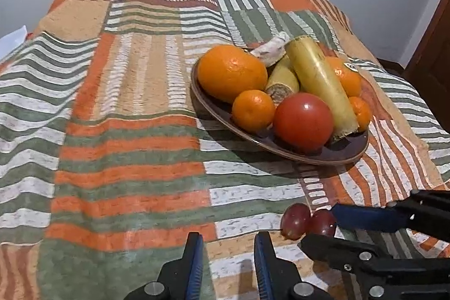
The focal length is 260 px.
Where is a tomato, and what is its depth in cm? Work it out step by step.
Position in the image: (303, 120)
Opposite edges: (278, 105), (330, 137)
Size in pixels = √((330 - 278)² + (137 - 105)²) = 61 px
True size ≈ 4.8 cm
Distance from the camera = focal length × true size / size in pixels = 260 × 4.8 / 61 = 20.5 cm
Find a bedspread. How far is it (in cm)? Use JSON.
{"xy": [69, 171], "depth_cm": 16.8}
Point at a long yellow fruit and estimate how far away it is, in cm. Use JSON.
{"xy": [317, 77], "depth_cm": 21.1}
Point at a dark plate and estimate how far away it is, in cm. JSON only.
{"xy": [347, 149], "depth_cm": 22.8}
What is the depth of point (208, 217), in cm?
17.3
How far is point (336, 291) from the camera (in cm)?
15.0
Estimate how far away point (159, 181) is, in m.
0.180
